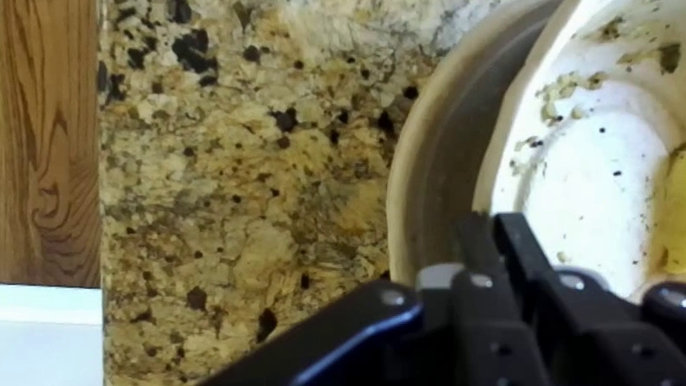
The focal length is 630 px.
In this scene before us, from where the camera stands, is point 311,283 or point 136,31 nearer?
point 136,31

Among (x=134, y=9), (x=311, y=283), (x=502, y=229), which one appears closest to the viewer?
(x=502, y=229)

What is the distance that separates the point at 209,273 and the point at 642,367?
0.245 meters

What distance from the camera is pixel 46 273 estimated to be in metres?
1.282

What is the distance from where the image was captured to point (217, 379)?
0.097m

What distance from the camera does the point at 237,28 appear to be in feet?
0.945

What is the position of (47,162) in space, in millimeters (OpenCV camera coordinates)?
(-559, -58, 1237)

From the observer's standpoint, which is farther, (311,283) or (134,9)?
(311,283)

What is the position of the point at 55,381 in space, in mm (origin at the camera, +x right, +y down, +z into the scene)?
(-446, 294, 1009)

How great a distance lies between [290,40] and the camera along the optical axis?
28.9cm

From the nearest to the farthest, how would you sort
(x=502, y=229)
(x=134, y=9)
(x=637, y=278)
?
(x=502, y=229)
(x=637, y=278)
(x=134, y=9)

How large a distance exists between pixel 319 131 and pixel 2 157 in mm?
1131

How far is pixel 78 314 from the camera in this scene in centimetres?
119.4

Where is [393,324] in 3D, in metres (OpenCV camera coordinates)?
(0.009, 0.024, 0.113)

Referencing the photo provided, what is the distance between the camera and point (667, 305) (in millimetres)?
118

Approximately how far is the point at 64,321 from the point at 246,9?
1050mm

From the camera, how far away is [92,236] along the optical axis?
1.266m

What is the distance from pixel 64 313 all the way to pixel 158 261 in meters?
1.005

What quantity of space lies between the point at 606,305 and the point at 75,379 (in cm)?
105.2

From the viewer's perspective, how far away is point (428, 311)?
0.125 m

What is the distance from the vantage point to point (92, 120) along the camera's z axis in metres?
1.222

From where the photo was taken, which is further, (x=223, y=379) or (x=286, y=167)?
(x=286, y=167)

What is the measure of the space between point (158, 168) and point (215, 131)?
0.032 metres
